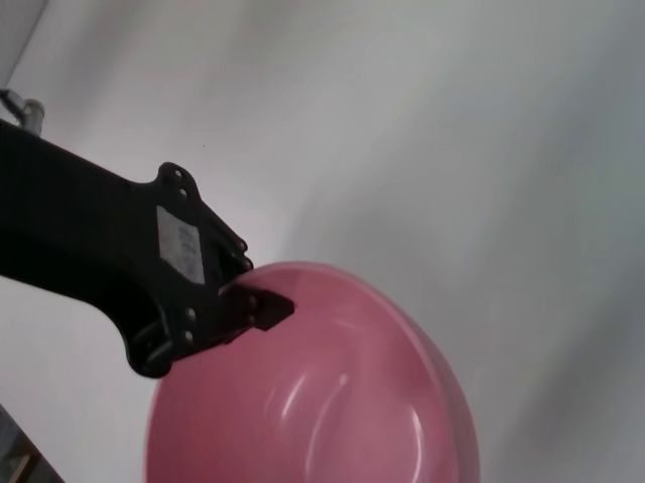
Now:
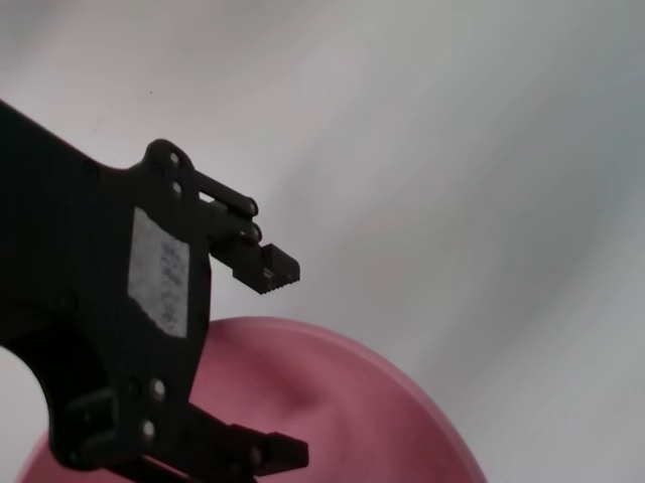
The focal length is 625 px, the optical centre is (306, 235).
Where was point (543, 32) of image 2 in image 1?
[493, 42]
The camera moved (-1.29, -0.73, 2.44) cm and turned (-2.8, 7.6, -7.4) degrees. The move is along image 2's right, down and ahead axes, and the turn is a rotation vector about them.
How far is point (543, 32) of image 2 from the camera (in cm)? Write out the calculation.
Match in image 1: (493, 42)
Lens distortion: small
Corrected for the turn = (493, 42) rotated by (2.8, -7.6, 7.4) degrees = (432, 35)
Parallax in x = 432 - 543 = -111 px
Pixels from centre = 432 - 306 = 126 px
Depth = (focal length * move right - pixels from centre * move ahead) / parallax = (625 * (-1.29) - 126 * 2.44) / (-111) = (-806.25 - 307.44) / (-111) = -1113.69 / (-111) = 10.0 cm
